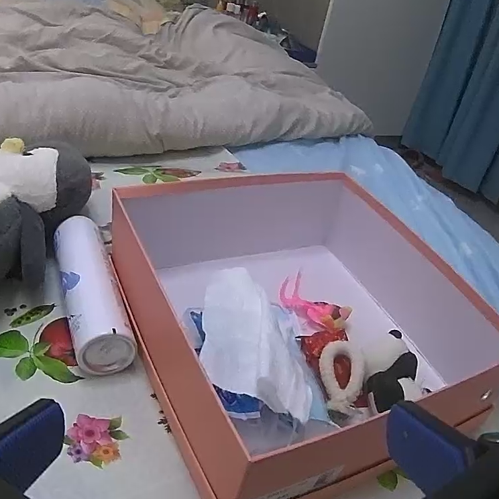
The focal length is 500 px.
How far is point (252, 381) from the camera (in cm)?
38.9
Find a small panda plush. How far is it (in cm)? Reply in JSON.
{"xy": [390, 362], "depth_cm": 46.9}
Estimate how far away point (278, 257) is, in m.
0.662
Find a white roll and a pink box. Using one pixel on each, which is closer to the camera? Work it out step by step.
White roll: at (102, 341), depth ≈ 44.6 cm
Pink box: at (360, 259), depth ≈ 63.1 cm
Comparison: 44.6 < 63.1
Closer: white roll
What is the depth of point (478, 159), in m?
2.134
